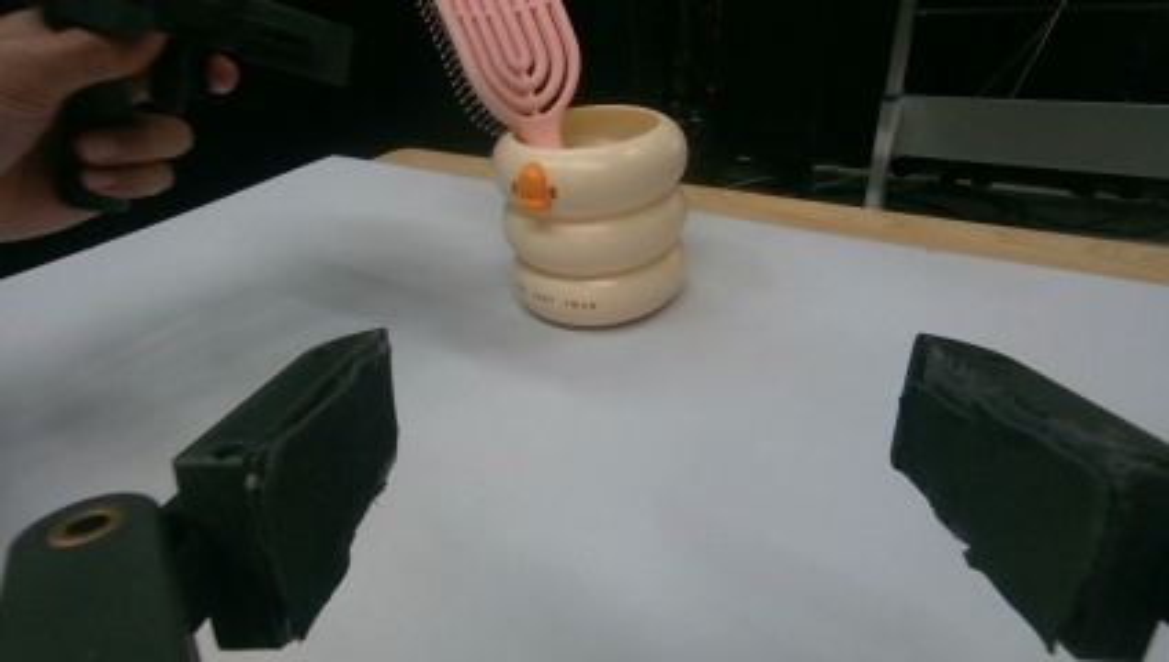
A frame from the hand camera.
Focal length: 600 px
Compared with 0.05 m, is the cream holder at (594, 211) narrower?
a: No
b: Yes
a: No
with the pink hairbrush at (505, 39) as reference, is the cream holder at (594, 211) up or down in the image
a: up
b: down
b: down
